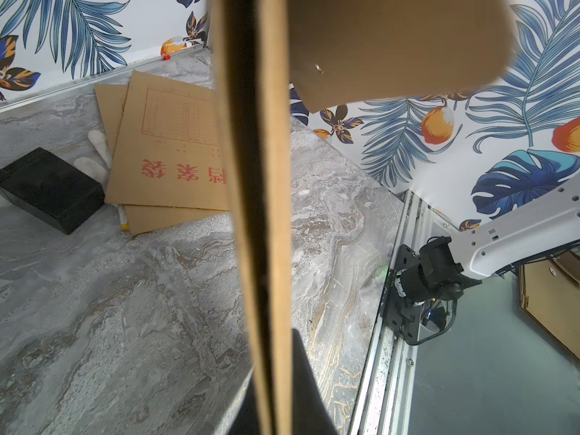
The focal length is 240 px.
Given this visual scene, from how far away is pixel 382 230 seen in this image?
60.1 centimetres

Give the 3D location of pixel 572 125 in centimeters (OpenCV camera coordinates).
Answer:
(56.2, -17.1, 49.0)

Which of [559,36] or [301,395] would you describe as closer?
[301,395]

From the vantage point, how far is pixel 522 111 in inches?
20.10

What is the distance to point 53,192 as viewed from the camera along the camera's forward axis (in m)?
0.317

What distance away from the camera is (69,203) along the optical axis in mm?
319

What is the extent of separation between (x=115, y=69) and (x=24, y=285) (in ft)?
1.467

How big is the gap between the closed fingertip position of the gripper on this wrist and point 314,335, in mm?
343

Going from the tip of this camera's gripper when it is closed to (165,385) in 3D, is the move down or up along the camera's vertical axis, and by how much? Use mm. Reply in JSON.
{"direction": "down", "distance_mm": 148}

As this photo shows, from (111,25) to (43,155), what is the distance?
0.311m

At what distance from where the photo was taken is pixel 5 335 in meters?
0.269

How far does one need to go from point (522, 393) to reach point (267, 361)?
2.398 ft

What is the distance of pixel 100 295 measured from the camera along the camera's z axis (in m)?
0.320

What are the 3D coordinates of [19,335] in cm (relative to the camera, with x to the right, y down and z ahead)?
(-30.5, 12.5, 27.3)

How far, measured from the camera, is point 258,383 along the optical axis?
0.069m

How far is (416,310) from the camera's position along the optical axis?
0.503 m

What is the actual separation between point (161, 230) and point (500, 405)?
69.0 cm

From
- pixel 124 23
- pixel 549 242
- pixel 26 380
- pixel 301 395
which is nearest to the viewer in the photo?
pixel 301 395

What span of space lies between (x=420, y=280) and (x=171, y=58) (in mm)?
750

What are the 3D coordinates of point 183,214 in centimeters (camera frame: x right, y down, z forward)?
(-18.2, -0.6, 41.3)

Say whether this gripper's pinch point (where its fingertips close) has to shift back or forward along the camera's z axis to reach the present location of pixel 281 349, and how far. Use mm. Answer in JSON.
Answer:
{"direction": "back", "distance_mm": 46}

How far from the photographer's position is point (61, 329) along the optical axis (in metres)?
0.290

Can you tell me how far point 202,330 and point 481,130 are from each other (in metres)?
0.691

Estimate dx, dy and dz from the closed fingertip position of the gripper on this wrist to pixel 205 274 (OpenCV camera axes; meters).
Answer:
(-0.132, 0.038, 0.289)

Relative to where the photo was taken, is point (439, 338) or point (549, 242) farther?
point (439, 338)

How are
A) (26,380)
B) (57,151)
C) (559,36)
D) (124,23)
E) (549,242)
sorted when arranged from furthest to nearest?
(124,23)
(559,36)
(57,151)
(549,242)
(26,380)

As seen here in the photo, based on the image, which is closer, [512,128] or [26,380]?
[26,380]
